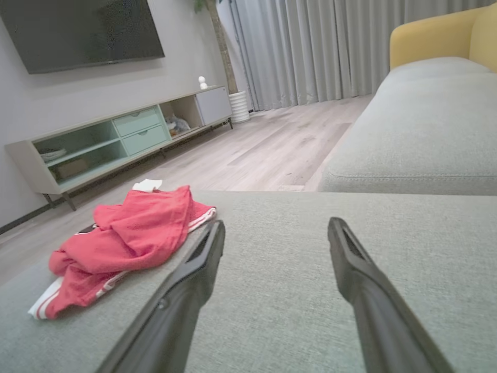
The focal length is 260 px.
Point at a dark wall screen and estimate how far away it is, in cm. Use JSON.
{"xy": [81, 31], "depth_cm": 187.7}
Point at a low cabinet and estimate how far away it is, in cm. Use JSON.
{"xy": [112, 139], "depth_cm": 196.3}
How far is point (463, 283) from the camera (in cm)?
18.0
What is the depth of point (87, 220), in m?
1.53
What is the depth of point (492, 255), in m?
0.20
